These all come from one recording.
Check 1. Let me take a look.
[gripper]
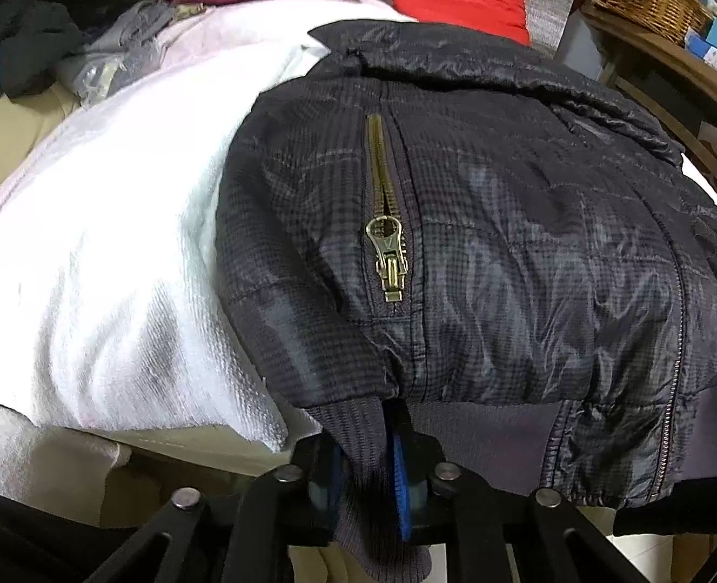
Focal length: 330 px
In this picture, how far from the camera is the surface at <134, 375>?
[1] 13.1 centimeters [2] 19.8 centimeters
1

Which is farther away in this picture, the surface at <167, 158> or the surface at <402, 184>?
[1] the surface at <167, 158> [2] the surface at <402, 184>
1

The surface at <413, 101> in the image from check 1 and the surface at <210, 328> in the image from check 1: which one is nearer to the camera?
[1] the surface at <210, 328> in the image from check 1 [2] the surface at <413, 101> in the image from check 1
1

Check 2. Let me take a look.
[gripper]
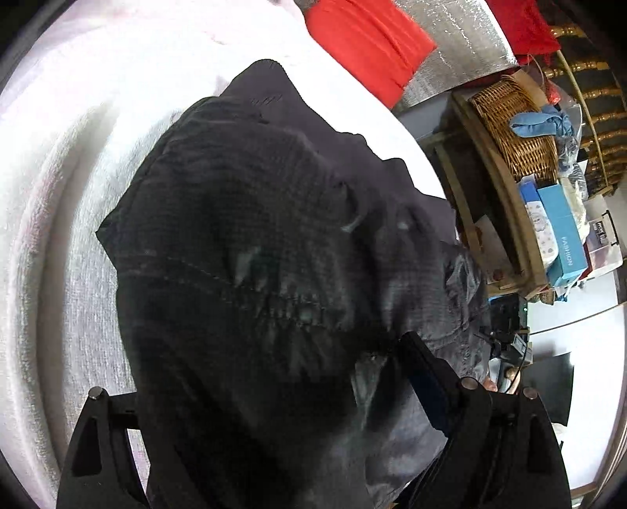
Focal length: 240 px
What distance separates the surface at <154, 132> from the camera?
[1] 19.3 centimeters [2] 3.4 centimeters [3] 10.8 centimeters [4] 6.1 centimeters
3

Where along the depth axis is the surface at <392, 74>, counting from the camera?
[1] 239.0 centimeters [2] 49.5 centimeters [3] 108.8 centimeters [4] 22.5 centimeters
2

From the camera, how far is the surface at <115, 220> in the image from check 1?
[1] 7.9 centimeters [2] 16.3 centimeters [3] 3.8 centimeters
2

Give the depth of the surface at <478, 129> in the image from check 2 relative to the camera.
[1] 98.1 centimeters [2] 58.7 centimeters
2

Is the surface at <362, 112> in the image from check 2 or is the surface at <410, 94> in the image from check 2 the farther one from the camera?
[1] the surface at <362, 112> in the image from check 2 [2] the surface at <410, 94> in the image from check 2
2

